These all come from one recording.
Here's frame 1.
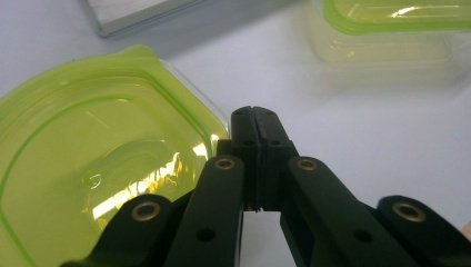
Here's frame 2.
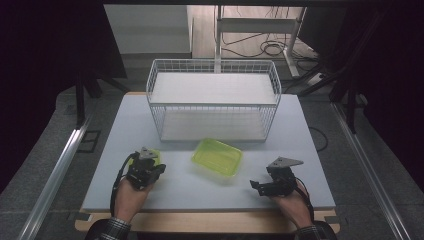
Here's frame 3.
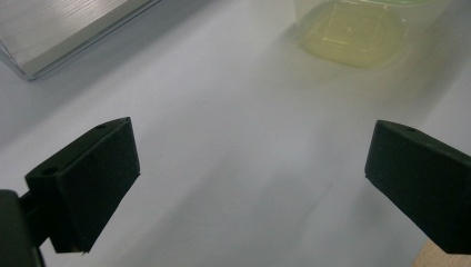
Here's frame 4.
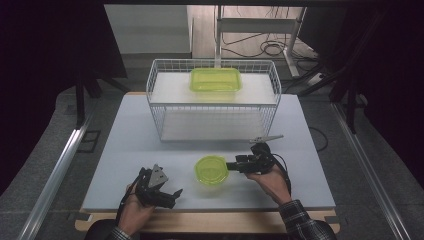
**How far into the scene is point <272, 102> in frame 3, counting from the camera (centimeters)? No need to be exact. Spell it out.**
fifteen centimetres

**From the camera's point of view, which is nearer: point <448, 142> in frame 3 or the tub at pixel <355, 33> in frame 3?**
point <448, 142> in frame 3

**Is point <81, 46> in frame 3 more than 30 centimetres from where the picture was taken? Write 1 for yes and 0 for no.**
0

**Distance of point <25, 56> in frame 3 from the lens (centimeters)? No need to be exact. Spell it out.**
seventeen centimetres

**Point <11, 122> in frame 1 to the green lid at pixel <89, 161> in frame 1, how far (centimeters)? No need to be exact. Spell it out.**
five centimetres

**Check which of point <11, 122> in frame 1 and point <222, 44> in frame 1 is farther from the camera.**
point <222, 44> in frame 1

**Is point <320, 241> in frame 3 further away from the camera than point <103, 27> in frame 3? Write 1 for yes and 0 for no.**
0

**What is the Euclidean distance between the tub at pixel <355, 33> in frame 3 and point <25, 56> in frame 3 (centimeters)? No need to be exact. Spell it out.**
twenty-four centimetres

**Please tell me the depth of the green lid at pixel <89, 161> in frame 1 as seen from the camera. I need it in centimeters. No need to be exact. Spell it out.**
fifteen centimetres

